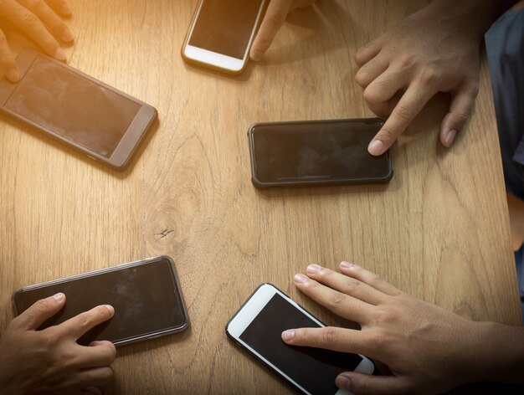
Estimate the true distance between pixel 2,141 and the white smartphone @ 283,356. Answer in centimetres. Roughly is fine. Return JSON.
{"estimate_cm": 37}
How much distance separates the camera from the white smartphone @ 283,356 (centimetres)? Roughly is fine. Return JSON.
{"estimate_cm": 72}
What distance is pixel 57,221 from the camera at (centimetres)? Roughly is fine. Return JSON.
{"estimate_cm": 74}
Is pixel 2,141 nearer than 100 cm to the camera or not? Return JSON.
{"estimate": true}
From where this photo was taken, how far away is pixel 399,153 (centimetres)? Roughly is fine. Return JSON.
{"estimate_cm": 78}
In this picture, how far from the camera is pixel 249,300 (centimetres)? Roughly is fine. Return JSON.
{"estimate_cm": 73}
